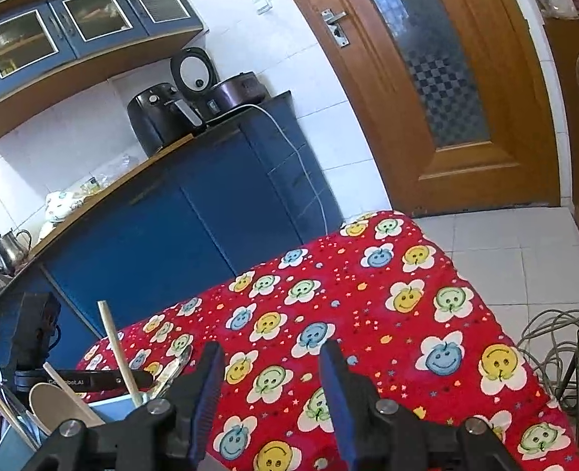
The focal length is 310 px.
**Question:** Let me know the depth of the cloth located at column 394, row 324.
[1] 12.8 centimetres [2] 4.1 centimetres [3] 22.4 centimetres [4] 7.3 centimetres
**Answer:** 3

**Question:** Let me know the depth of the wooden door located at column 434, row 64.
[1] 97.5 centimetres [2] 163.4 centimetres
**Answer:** 1

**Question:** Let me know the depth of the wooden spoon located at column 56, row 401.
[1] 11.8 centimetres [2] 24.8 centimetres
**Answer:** 1

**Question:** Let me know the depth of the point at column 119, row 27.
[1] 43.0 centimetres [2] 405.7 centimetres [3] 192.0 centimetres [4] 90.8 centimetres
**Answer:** 4

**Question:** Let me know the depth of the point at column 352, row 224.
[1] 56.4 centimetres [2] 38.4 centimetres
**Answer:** 2

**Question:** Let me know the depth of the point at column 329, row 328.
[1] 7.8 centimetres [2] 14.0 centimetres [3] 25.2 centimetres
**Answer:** 3

